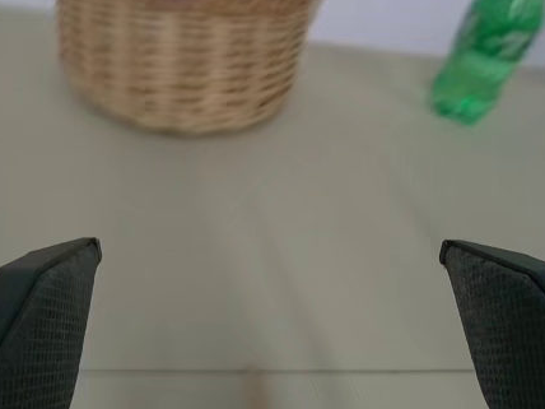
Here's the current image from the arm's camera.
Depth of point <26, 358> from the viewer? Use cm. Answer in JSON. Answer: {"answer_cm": 6}
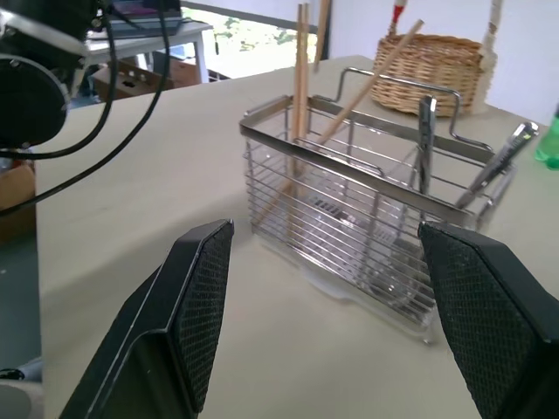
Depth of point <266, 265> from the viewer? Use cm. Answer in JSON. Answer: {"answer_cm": 34}
